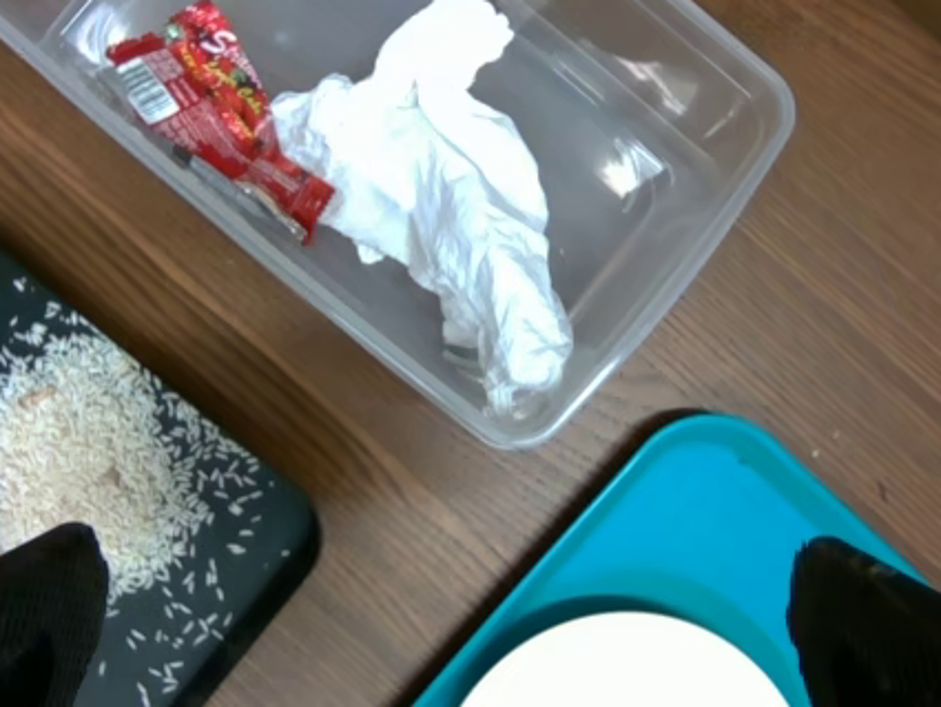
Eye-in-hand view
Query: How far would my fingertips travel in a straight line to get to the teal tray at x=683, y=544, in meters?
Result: It's 0.313 m.
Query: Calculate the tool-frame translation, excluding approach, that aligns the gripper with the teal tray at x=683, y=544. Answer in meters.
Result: It's 0.119 m to the right and 0.199 m down in the gripper's frame.
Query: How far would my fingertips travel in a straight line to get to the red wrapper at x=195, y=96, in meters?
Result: It's 0.313 m.
